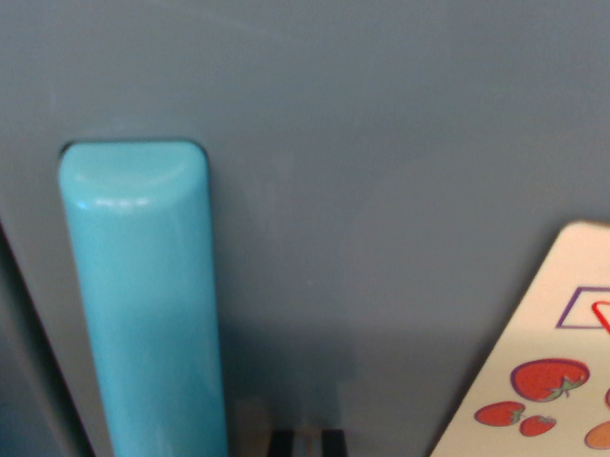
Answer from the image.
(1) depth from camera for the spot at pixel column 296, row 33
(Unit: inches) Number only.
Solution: 3.2
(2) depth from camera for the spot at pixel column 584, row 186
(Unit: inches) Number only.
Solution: 3.9
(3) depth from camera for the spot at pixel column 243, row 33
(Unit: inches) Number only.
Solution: 3.2
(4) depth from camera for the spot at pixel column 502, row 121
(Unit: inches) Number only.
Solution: 3.6
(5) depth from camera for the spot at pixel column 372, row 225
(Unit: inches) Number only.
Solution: 4.0
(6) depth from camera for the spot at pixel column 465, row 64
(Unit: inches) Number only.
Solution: 3.3
